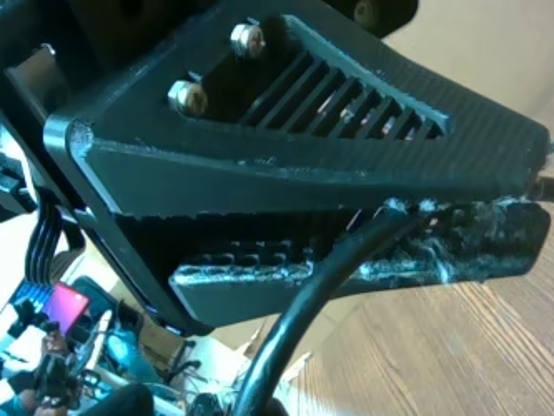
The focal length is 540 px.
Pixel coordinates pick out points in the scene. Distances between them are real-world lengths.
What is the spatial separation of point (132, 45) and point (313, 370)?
0.85 m

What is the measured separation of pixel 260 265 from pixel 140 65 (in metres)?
0.05

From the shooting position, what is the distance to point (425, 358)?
70.3 cm

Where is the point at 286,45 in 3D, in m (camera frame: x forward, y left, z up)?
(0.118, -0.002, 0.035)

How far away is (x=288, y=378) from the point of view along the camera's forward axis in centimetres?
95.8

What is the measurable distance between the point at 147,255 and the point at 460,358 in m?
0.61

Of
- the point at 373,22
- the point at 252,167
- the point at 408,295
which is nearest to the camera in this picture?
the point at 252,167

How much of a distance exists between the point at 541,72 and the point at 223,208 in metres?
0.85

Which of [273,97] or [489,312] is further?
[489,312]

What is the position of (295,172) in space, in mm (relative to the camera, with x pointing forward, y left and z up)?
(92, -3, 6)

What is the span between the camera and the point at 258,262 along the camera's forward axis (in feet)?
0.41

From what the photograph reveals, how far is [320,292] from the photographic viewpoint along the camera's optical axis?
0.09 m

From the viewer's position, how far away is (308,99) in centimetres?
10.7

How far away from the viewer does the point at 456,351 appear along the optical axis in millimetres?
666

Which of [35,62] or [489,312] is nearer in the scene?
[35,62]

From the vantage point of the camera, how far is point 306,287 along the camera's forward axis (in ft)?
0.31

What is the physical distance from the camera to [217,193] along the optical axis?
0.10 metres

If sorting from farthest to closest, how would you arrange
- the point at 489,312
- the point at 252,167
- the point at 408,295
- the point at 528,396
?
the point at 408,295 > the point at 489,312 > the point at 528,396 > the point at 252,167

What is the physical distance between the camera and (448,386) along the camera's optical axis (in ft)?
2.11

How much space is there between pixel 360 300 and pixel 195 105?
33.53 inches

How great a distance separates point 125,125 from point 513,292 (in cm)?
64.2

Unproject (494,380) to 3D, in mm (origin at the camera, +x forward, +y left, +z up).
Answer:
(593, -238, -188)
